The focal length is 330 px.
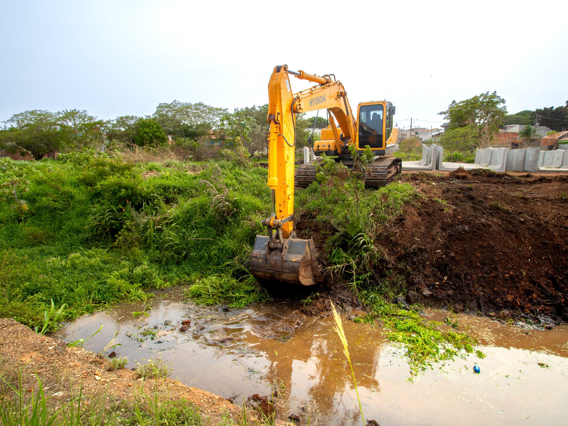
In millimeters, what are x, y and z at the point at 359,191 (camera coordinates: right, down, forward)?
(1485, -421, 6499)

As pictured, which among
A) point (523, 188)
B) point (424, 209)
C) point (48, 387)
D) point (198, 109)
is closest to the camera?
point (48, 387)

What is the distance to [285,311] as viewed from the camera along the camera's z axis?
4477 millimetres

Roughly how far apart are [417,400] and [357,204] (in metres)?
3.04

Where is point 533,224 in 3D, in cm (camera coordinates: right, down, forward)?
(400, 18, 530)

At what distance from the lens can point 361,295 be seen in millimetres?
4763

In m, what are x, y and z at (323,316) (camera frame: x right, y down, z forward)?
(0.51, 1.34, 4.30)

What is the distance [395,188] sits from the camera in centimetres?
677

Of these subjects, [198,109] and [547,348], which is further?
[198,109]

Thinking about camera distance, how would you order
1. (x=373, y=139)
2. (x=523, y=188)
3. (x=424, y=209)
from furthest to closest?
(x=373, y=139) → (x=523, y=188) → (x=424, y=209)

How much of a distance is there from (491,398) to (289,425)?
1862 mm

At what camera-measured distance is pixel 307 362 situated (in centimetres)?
341

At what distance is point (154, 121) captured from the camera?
25133 mm

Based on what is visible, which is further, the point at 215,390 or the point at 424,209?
the point at 424,209

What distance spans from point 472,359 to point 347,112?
5.47 metres

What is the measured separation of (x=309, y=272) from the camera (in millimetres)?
4476

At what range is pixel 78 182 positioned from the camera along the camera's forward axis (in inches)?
334

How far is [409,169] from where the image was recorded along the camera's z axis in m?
15.4

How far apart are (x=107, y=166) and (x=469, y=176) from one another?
9932mm

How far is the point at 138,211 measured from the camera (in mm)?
7233

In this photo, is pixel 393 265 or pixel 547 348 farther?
pixel 393 265

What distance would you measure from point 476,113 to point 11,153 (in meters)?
32.9

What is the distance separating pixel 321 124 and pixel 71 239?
4612 centimetres
